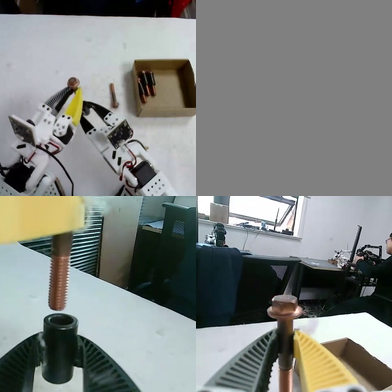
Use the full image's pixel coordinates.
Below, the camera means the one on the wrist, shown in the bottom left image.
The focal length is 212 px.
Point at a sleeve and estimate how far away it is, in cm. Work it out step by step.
Position in the image: (59, 350)
Edges: (40, 348), (78, 348)
Size in the image = 78 − 40 = 38 px
Physical size ≈ 2.2 cm
Depth = focal length × physical size ÷ size in the image = 212 × 2.2 ÷ 38 = 12.3 cm
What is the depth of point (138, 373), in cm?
28.6
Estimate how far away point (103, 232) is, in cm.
105.4
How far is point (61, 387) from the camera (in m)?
0.253
